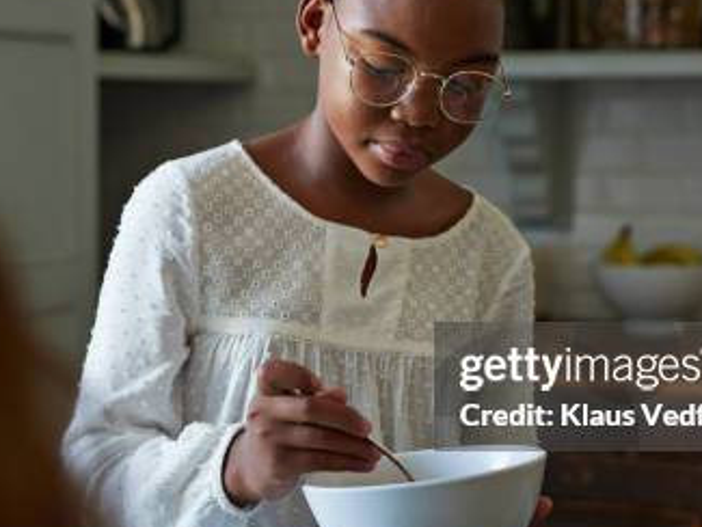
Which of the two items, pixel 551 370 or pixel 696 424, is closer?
pixel 551 370

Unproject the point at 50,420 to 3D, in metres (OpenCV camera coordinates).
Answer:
(-0.13, 0.07, 0.82)

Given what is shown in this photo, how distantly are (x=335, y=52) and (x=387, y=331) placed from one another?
0.33 m

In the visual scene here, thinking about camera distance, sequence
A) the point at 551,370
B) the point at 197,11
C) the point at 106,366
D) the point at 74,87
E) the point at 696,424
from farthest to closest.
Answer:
1. the point at 197,11
2. the point at 74,87
3. the point at 696,424
4. the point at 551,370
5. the point at 106,366

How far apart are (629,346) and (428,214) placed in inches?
31.3

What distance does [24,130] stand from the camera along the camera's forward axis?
3.44 m

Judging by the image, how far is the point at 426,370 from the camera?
2.15 meters

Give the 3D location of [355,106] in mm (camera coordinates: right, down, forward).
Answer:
(5, -173, 2039)

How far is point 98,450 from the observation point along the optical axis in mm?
1960

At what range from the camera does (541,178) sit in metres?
3.86

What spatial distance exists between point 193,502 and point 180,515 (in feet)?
0.10

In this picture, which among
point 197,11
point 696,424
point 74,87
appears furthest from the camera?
point 197,11

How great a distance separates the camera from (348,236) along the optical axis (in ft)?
7.03

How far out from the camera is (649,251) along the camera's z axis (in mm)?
3817

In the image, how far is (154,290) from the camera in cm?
201

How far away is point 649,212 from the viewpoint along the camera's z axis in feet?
12.7

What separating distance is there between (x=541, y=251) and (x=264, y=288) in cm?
191

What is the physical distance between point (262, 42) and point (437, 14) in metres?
2.17

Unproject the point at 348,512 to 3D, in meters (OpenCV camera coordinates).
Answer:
(0.00, 0.24, 1.79)

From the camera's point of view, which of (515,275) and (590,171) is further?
(590,171)

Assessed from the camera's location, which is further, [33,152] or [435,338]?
[33,152]

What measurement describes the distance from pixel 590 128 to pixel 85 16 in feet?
3.55

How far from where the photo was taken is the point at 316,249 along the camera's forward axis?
6.98ft
